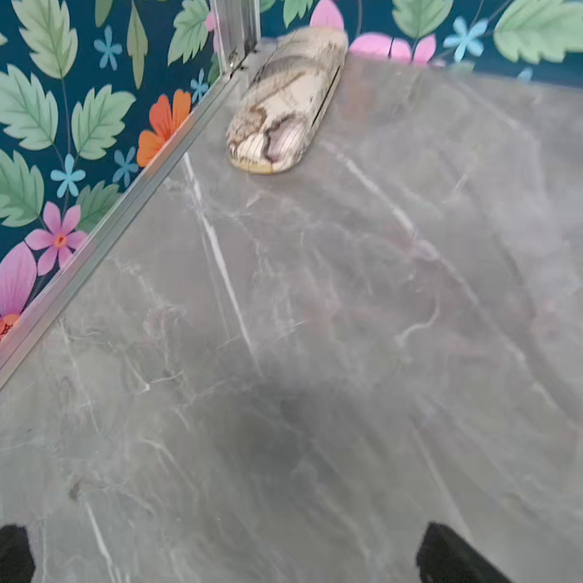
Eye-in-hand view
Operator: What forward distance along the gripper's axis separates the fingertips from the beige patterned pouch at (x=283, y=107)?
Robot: Approximately 30 centimeters.
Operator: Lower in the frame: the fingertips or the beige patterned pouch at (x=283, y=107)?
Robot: The fingertips.
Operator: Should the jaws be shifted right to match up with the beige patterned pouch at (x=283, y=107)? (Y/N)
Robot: Y.
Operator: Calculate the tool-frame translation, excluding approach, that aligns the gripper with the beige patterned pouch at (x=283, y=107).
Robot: 4 centimeters right, 8 centimeters up.
